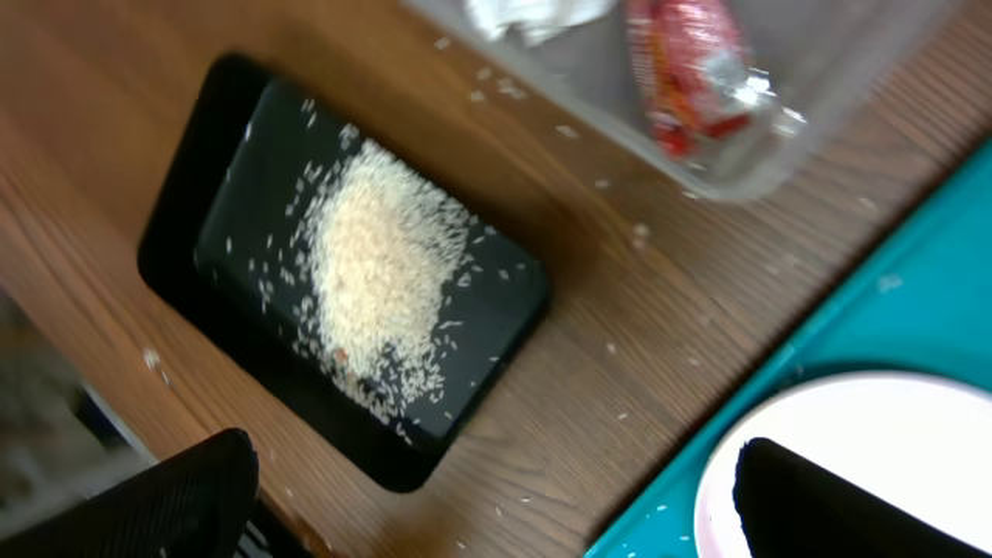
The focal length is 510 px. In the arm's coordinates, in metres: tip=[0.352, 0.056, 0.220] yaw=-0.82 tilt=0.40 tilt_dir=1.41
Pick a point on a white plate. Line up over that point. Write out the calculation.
White plate: at (890, 427)
Going straight down, the gripper lands at: (587, 285)
Error right in the image ≈ 0.162 m
Error up in the image ≈ -0.064 m
Image right, in the arm's axes = (cos(yaw), sin(yaw)) = (cos(-0.82), sin(-0.82)) = (0.682, -0.731)
Image up, in the arm's axes = (-sin(yaw), cos(yaw)) = (0.731, 0.682)
Move = error right * image right + error up * image up = 0.162 * (0.682, -0.731) + (-0.064) * (0.731, 0.682) = (0.064, -0.162) m
Goal = tip + move = (0.352, 0.056) + (0.064, -0.162) = (0.416, -0.106) m
Length of the move = sqrt(0.064^2 + (-0.162)^2) = 0.174 m
Lined up to begin with (within 0.02 m)? 0.174 >= 0.02, so no
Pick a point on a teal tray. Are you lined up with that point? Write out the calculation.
Teal tray: at (904, 320)
Going straight down, the gripper lands at: (587, 285)
Error right in the image ≈ 0.168 m
Error up in the image ≈ -0.009 m
Image right, in the arm's axes = (cos(yaw), sin(yaw)) = (cos(-0.82), sin(-0.82)) = (0.682, -0.731)
Image up, in the arm's axes = (-sin(yaw), cos(yaw)) = (0.731, 0.682)
Move = error right * image right + error up * image up = 0.168 * (0.682, -0.731) + (-0.009) * (0.731, 0.682) = (0.108, -0.129) m
Goal = tip + move = (0.352, 0.056) + (0.108, -0.129) = (0.460, -0.073) m
Length of the move = sqrt(0.108^2 + (-0.129)^2) = 0.168 m
Lined up (within 0.02 m)? 0.168 >= 0.02, so no
